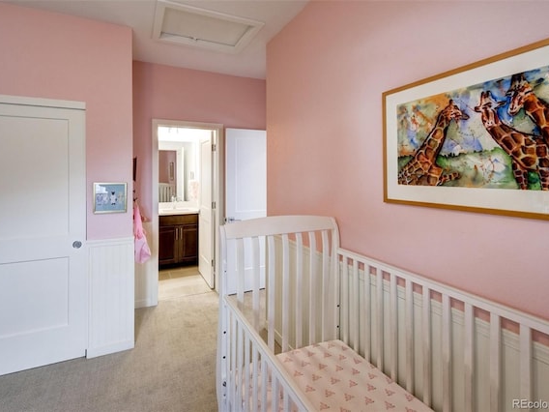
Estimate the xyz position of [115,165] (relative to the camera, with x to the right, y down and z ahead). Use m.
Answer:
(-1.32, -0.33, 2.42)

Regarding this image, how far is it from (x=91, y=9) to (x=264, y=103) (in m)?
2.08

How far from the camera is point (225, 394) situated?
1.48 m

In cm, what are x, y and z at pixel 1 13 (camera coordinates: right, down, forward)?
(-196, -139, 206)

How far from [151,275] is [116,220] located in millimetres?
1099

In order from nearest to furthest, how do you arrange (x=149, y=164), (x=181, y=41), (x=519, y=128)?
1. (x=519, y=128)
2. (x=181, y=41)
3. (x=149, y=164)

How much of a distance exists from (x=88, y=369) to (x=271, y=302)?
1570 millimetres

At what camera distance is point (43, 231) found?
2201 mm

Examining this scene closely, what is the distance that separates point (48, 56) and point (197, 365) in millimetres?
2599

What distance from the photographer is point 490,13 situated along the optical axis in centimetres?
110

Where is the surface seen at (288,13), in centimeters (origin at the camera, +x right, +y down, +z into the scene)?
(10, -148, 226)

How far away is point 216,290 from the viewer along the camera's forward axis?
369 cm

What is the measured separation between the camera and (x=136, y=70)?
3166 millimetres

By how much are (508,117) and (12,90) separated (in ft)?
9.73

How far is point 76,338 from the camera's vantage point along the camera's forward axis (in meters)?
2.31

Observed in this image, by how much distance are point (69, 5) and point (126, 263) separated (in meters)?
2.01

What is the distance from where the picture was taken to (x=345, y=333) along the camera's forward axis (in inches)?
69.5

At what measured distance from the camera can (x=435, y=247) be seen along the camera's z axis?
4.38 feet

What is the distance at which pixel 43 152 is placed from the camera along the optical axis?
2.19 m

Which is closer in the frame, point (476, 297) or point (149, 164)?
point (476, 297)

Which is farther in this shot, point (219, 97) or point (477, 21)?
point (219, 97)

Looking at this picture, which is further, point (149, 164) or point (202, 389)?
point (149, 164)

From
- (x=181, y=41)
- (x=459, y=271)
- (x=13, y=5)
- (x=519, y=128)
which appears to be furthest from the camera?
(x=181, y=41)
